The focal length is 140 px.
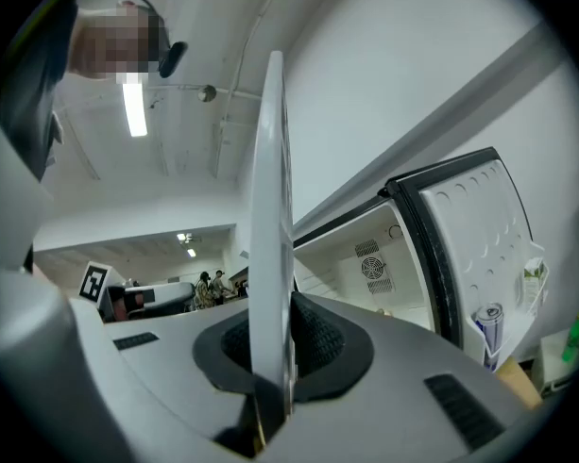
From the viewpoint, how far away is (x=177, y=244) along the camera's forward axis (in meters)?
4.427

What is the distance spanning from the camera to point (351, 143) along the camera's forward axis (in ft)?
2.358

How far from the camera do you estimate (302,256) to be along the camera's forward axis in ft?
1.740

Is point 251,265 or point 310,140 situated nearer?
point 251,265

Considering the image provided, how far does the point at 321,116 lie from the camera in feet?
2.762

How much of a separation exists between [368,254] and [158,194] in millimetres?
3070

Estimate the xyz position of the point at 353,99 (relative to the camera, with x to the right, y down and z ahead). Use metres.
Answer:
(0.386, -0.783, 0.617)

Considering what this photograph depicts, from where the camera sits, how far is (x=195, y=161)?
2.214m

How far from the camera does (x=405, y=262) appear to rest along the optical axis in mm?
382

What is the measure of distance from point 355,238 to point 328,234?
20.7 centimetres

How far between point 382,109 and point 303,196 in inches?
31.91

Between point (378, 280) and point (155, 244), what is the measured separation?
6.219 metres

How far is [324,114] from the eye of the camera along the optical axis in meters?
0.818

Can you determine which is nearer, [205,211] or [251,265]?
[251,265]

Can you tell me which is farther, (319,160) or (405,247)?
(319,160)

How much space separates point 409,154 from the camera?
55.4 cm

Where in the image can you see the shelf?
(271,223)

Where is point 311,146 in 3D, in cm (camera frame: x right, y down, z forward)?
(16.8, -65.2, 99.0)
